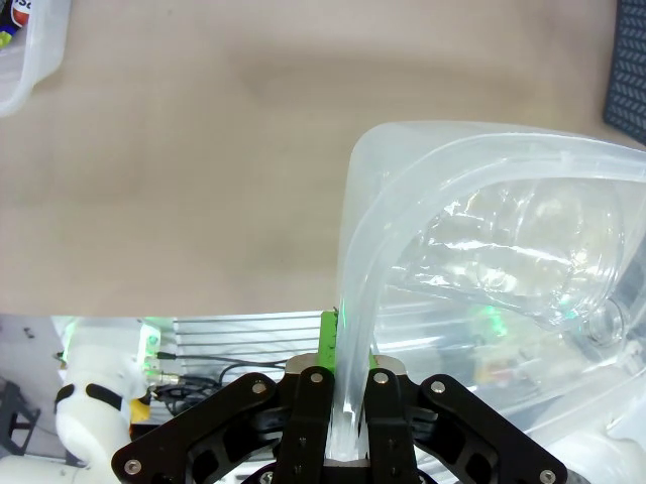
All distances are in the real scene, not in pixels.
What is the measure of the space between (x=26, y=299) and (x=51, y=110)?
24.9cm

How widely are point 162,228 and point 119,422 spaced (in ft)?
0.93

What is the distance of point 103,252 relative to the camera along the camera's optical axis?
1.147 feet

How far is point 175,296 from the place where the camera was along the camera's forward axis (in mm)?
403

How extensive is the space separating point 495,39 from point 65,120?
44.0cm

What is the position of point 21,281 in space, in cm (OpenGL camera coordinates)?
(-36.9, -4.2, -33.8)

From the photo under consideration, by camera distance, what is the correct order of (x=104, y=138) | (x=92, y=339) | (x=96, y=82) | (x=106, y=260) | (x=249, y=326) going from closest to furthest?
(x=96, y=82)
(x=104, y=138)
(x=106, y=260)
(x=92, y=339)
(x=249, y=326)

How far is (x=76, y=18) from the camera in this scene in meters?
0.22

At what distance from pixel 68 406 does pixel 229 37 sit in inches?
18.84

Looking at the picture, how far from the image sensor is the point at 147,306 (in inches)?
15.82

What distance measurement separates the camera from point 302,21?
0.28 meters

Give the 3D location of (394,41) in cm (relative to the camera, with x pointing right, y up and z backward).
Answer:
(6.7, 19.3, -30.3)

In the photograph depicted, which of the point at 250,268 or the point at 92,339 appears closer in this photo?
the point at 250,268

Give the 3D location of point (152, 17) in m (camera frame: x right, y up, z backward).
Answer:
(-0.144, 0.194, -0.242)

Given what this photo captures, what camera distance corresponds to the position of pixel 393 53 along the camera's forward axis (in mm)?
309

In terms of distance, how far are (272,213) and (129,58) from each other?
0.685ft

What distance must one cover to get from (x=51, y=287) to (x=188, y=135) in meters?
0.26

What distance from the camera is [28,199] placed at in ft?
0.96

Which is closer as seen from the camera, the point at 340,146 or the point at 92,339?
the point at 340,146

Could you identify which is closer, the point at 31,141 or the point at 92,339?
the point at 31,141

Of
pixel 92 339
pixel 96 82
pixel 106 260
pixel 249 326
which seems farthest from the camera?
pixel 249 326

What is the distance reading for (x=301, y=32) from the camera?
28.2 centimetres

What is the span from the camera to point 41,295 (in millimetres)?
355
